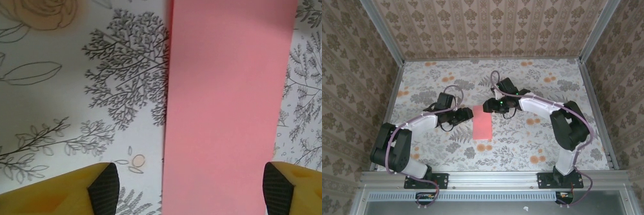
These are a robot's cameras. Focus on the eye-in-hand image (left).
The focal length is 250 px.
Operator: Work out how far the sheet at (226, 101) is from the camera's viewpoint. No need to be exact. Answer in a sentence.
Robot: In camera coordinates, the sheet at (226, 101) has a depth of 0.17 m.
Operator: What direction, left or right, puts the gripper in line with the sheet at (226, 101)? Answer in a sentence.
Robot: Measured against the claw, the sheet at (226, 101) lies right.
